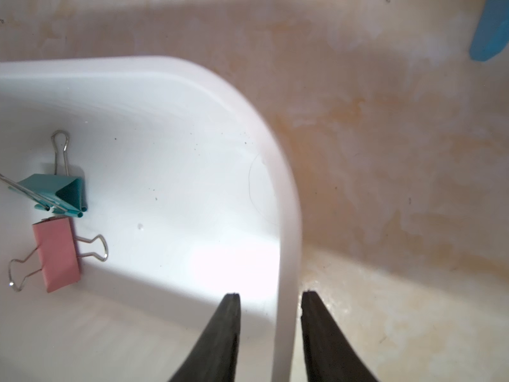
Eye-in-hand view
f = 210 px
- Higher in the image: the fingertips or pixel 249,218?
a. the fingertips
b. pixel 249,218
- b
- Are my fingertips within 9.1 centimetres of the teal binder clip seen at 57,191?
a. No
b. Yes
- a
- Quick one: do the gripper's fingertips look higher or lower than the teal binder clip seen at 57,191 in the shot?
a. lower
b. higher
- a
